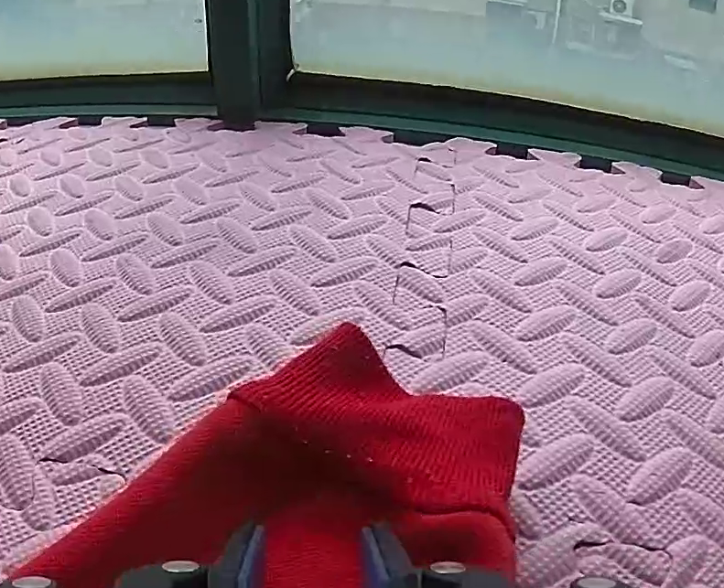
[request] Could you check if point 331,51 is closer to the camera than 30 cm?
[reply] No
[request] What's the distance to point 5,58 from the camera position? Give it in cm. Number only.
[reply] 48.0
[request] distance camera point 471,243
Give it in cm. Number only.
[reply] 31.9
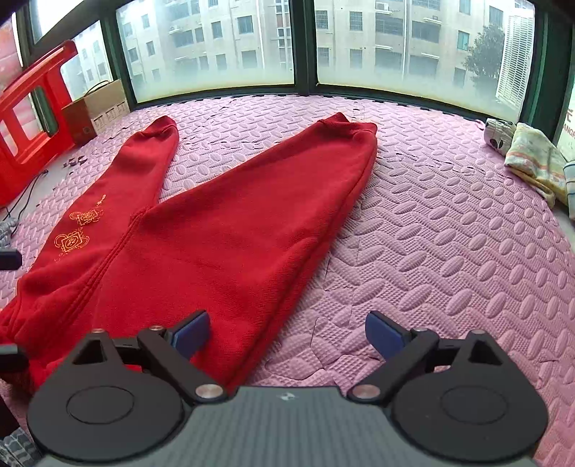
[request] Could you check if point 364,115 is closer to the camera than 110 cm?
[reply] Yes
[request] What's the distance to point 204,54 from the camera position? Give it in cm. Number only.
[reply] 56.7
[request] distance camera point 200,98
Give it in cm. Number only.
[reply] 63.2
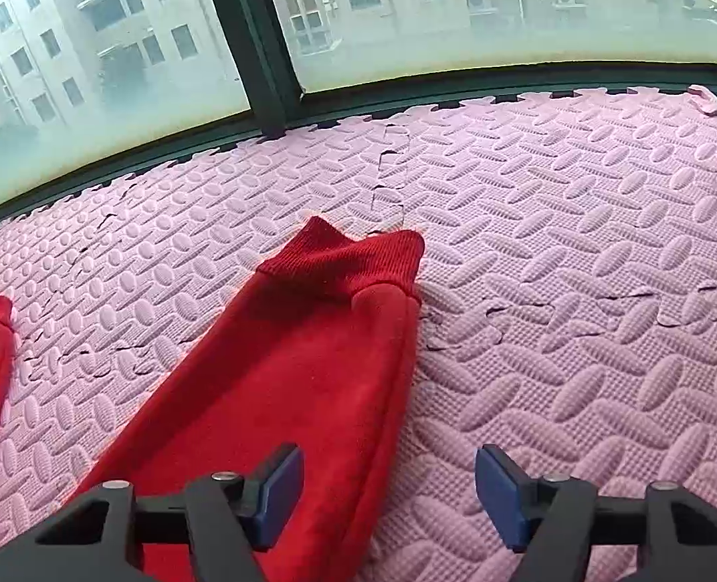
[request] Could you check if point 653,150 is closer to the camera than 70 cm?
[reply] Yes
[request] What's the distance to point 108,500 from the camera position? Give it in cm. Number only.
[reply] 7.6
[request] distance camera point 489,193
Give it in cm. Number only.
[reply] 31.1
